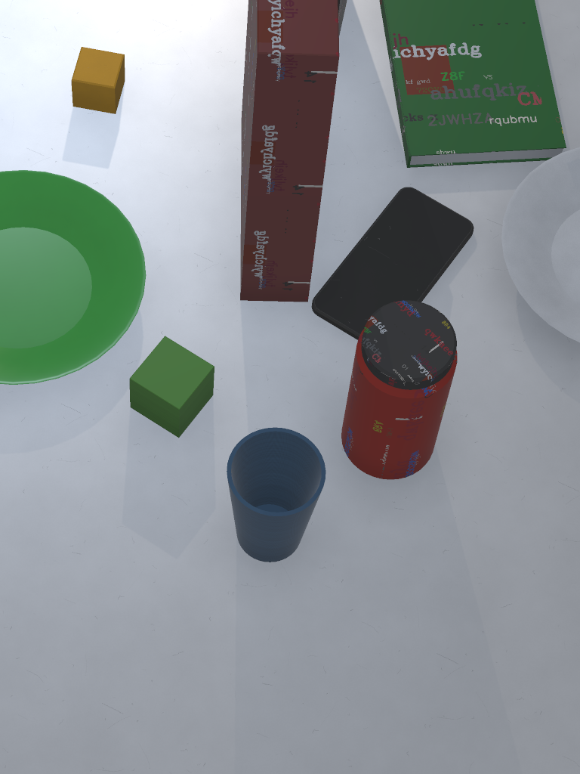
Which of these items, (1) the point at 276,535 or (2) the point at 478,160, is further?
(2) the point at 478,160

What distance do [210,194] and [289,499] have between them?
288mm

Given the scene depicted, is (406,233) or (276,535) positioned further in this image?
(406,233)

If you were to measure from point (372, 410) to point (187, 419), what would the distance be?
0.160 meters

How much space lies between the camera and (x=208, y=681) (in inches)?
52.66

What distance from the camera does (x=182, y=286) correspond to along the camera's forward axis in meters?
1.495

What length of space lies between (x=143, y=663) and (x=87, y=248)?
1.138 ft

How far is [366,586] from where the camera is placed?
138.0cm

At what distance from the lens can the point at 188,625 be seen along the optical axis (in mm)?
1357

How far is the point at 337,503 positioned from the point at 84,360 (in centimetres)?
21.9

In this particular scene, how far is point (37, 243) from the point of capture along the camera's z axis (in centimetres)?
150.2

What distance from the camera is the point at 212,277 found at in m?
1.501

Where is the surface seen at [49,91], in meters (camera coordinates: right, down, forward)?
(-0.200, -0.245, 1.580)

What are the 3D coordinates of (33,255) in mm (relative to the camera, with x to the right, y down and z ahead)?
(-201, -103, 1496)

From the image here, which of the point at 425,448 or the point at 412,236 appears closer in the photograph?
the point at 425,448

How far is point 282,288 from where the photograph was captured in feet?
4.842

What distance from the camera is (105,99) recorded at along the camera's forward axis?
155.6 centimetres
